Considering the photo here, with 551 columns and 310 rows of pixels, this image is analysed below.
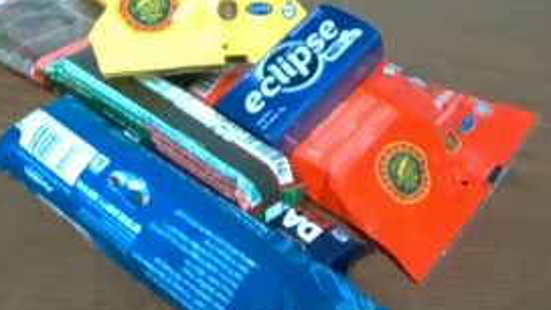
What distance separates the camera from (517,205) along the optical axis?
1.043 feet

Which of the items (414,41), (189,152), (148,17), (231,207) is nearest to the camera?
(231,207)

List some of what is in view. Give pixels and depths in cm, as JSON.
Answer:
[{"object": "long blue packet", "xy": [189, 264], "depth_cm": 23.9}, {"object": "blue gum pack", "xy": [296, 61], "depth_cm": 30.1}]

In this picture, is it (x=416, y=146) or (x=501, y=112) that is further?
(x=501, y=112)

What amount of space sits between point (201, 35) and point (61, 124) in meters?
0.078

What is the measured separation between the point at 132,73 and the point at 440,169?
0.145 meters

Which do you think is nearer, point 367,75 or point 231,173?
point 231,173

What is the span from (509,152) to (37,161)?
21.2 cm

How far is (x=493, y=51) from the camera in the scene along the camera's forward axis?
16.29 inches

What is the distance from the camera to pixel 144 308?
0.867 ft

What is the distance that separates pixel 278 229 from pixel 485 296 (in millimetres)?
93

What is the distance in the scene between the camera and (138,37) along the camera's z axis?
30.3 cm

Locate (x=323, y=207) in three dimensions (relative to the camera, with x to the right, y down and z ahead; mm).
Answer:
(22, 24, 297)

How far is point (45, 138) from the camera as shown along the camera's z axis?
271mm

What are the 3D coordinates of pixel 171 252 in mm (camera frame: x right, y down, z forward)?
(-38, 35, 242)

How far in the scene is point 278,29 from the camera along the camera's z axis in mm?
322

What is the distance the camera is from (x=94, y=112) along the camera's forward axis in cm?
30.0

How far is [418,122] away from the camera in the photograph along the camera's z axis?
0.995 ft
